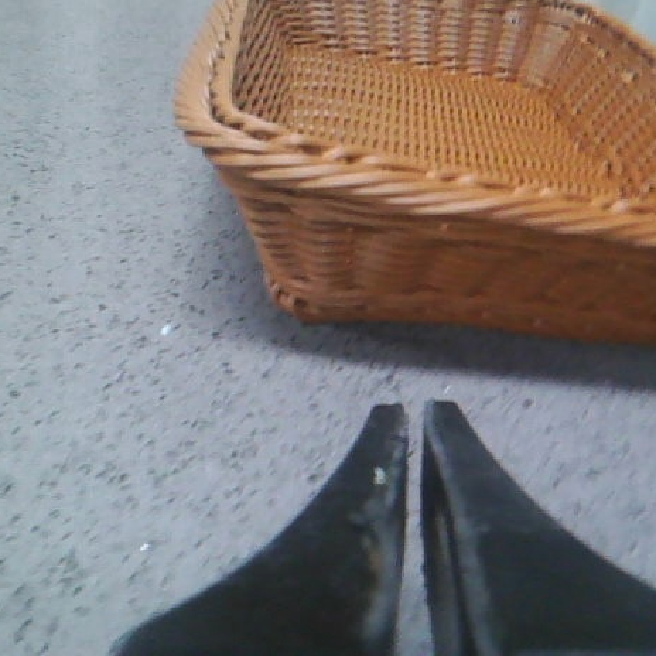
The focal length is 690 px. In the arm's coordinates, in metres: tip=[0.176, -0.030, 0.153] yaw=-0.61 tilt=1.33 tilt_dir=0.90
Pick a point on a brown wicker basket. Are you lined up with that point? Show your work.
Brown wicker basket: pixel (526, 248)
Where the gripper would land if lowered straight down: (347, 634)
Gap right in the picture ≈ 0.033 m
Gap up in the picture ≈ 0.086 m
Picture right, in the arm's axes = (cos(yaw), sin(yaw)) = (cos(-0.61), sin(-0.61)) = (0.820, -0.573)
Picture up, in the arm's axes = (-sin(yaw), cos(yaw)) = (0.573, 0.820)
Move = gap right × picture right + gap up × picture up = 0.033 × (0.820, -0.573) + 0.086 × (0.573, 0.820) = (0.076, 0.052) m
Target = tip + move = (0.176, -0.030) + (0.076, 0.052) = (0.252, 0.022) m
Distance to move = √(0.076² + 0.052²) = 0.092 m
Lined up (within 0.02 m)? 0.092 ≥ 0.02, so no
